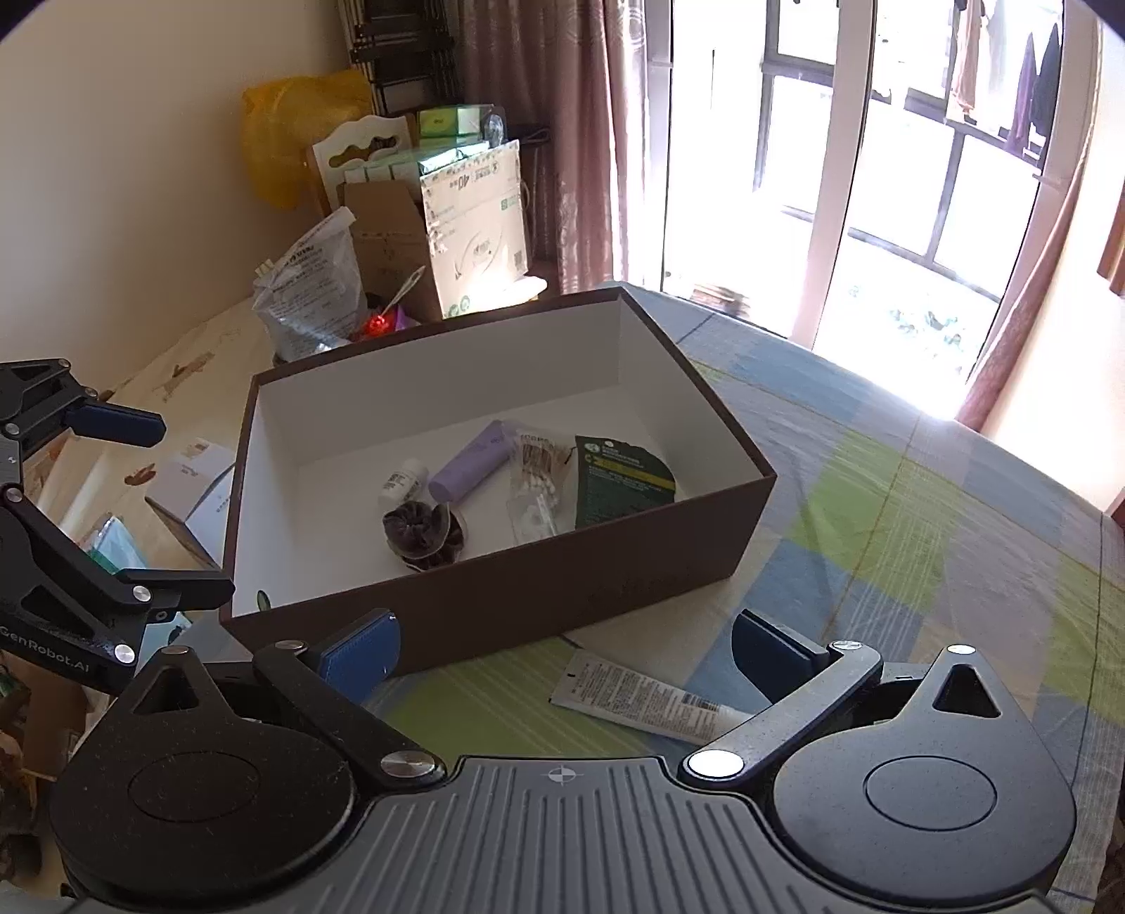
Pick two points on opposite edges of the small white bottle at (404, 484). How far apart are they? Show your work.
Real span ≈ 5.3 cm
Endpoints: (380, 508), (424, 466)
Span in pixels = √((424 − 380)² + (508 − 466)²) = 61 px
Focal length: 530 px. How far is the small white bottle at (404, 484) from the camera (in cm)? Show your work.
Distance from the camera = focal length × real span ÷ span in pixels = 530 × 5.3 ÷ 61 = 46.0 cm
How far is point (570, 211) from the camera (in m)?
1.410
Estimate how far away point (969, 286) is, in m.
2.119
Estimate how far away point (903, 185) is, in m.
2.055
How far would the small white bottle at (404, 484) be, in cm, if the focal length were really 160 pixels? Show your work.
Distance from the camera = focal length × real span ÷ span in pixels = 160 × 5.3 ÷ 61 = 13.9 cm
